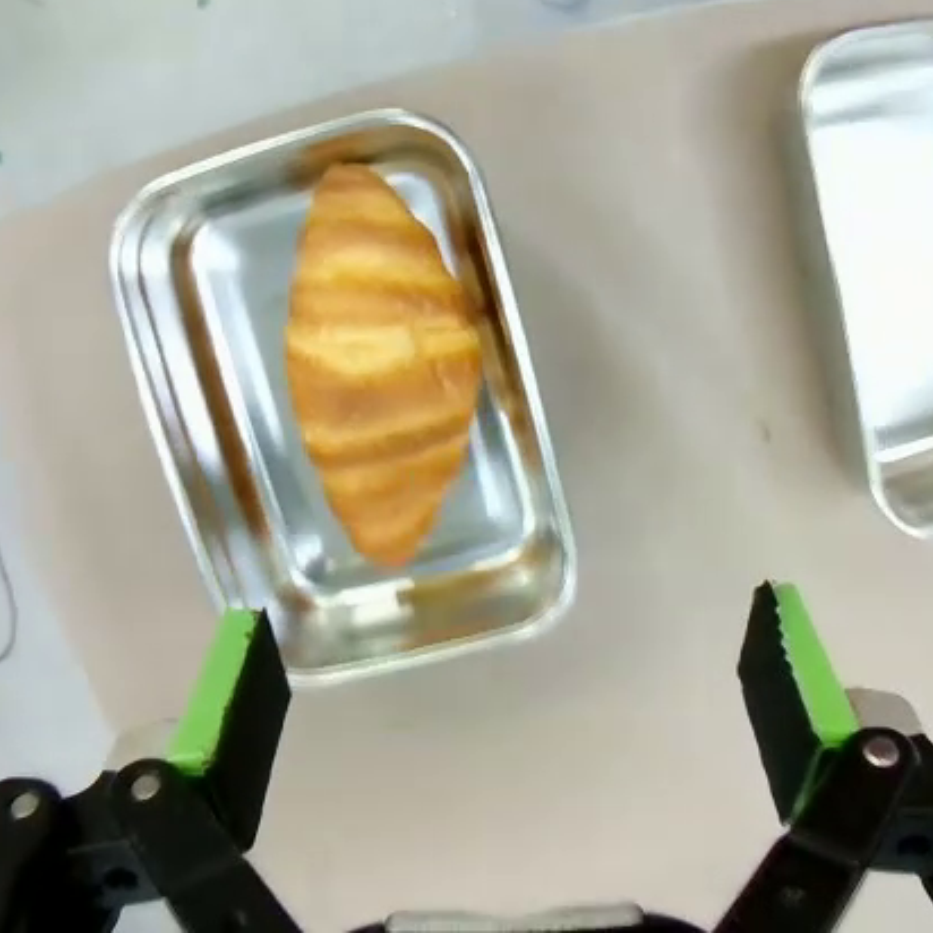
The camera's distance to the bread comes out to 26.9 centimetres.
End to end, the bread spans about 12.9 centimetres.
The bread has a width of 6.8 centimetres.
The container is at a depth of 27.6 centimetres.
